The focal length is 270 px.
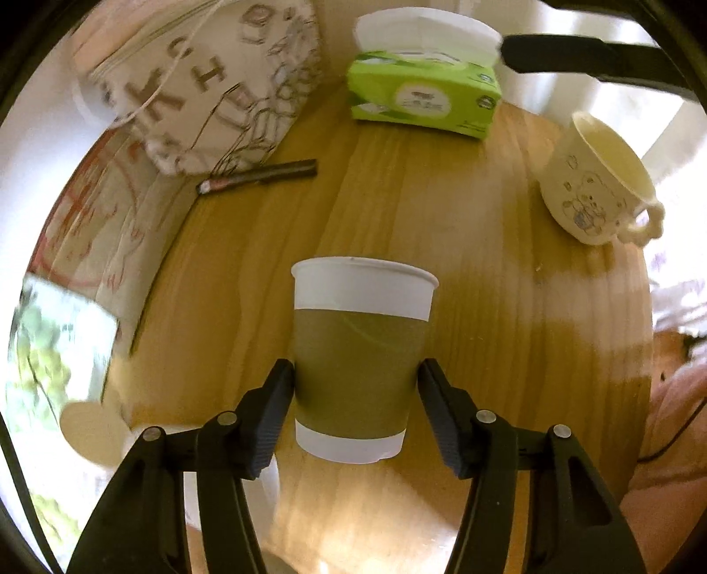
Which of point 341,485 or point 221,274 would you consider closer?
point 341,485

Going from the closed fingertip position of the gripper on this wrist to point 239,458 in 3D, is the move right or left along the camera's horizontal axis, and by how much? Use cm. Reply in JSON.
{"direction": "left", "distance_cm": 3.3}

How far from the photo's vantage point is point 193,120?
14.4 cm

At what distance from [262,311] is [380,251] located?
88 millimetres

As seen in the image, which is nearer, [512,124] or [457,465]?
[457,465]

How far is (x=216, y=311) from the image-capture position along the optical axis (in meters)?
0.176

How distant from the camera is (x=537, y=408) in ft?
0.455

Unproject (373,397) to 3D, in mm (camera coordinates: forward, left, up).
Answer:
(106, -8, -42)

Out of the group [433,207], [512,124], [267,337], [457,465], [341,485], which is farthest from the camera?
[512,124]

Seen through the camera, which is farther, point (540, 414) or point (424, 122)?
point (424, 122)

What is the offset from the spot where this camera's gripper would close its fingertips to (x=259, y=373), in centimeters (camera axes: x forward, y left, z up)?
(3.0, 6.0, -1.6)

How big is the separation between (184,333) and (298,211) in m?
0.126

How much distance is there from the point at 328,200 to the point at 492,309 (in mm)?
139

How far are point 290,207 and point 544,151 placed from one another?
10.33 inches

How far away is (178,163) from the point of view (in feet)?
0.666

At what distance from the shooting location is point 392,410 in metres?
0.107

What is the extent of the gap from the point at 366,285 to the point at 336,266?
0.014 metres

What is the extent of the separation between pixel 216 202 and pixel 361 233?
0.433 ft

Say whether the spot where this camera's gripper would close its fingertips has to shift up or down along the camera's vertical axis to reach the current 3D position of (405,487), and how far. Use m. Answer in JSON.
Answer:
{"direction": "down", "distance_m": 0.082}

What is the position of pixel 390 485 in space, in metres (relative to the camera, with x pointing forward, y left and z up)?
(0.134, -0.022, -0.115)

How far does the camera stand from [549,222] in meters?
0.179

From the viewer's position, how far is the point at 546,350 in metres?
0.150

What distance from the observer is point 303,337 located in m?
0.115

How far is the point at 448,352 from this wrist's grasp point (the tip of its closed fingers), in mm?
63

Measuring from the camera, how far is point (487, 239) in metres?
0.177

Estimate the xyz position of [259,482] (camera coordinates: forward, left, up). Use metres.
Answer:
(0.131, 0.058, -0.116)

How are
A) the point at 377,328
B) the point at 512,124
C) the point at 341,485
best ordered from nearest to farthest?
the point at 377,328
the point at 341,485
the point at 512,124
